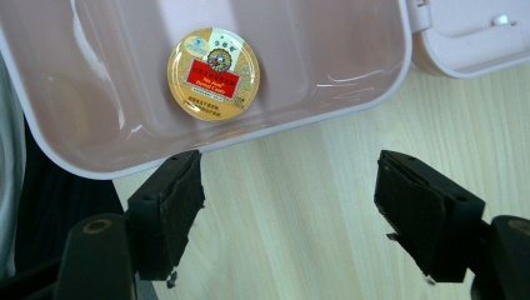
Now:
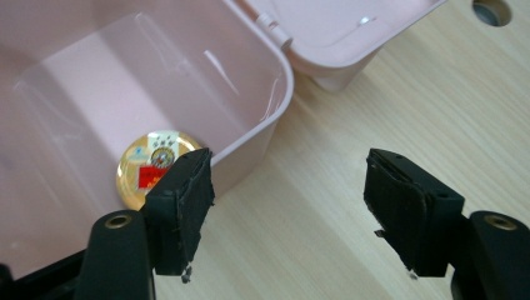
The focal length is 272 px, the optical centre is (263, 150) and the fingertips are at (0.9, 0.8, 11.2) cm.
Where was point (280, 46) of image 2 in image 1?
[414, 31]
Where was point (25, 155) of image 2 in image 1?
out of view
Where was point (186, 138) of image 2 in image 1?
[249, 50]
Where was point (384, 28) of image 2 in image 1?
[517, 42]
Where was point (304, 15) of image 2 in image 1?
out of view
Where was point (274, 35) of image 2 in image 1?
[416, 16]
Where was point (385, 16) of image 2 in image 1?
[524, 27]
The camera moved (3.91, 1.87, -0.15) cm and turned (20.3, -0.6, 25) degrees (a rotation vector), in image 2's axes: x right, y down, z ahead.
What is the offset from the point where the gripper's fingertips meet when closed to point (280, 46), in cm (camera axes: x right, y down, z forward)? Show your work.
Match in image 1: (414, 31)
Lens distortion: small
Corrected for the turn = (414, 31) rotated by (-20.3, 0.6, -25) degrees = (362, 85)
Disparity in x = 362 - 280 = 82 px
Pixels from centre = 362 - 263 = 99 px
Depth = (focal length * move right - pixels from centre * move ahead) / disparity = (272 * 3.91 - 99 * (-0.15)) / 82 = (1063.52 - (-14.85)) / 82 = 1078.37 / 82 = 13.2 cm
Right of the camera = (x - centre x) * depth / focal length = (280 - 263) * 13.2 / 272 = 0.8 cm
Down from the camera = (y - centre y) * depth / focal length = (46 - 150) * 13.2 / 272 = -5.0 cm
From the fingertips = (right, down, depth) - fingertips = (0.8, -5.0, 13.2) - (0.9, 0.8, 11.2) = (-0.1, -5.8, 2.0) cm
Between the fingers? no
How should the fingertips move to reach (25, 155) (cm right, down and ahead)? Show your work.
Match in image 1: out of view, so can't triangulate
Estimated depth ~ 22.8 cm
Right of the camera ~ -20.2 cm
Down from the camera ~ 0.4 cm
From the fingertips = (right, down, depth) - fingertips = (-20.2, 0.4, 22.8) - (0.9, 0.8, 11.2) = (-21.1, -0.4, 11.6) cm
Between the fingers? no
